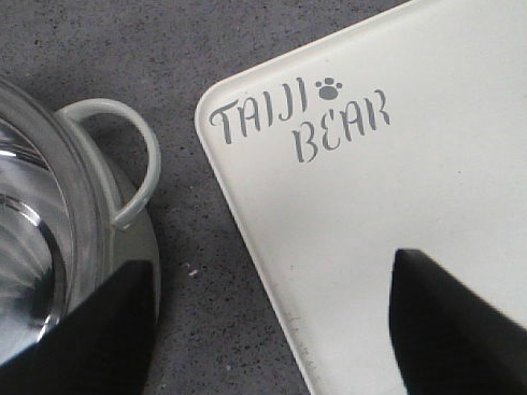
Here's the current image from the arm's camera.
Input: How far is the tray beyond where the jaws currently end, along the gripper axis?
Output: 274 mm
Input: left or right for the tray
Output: right
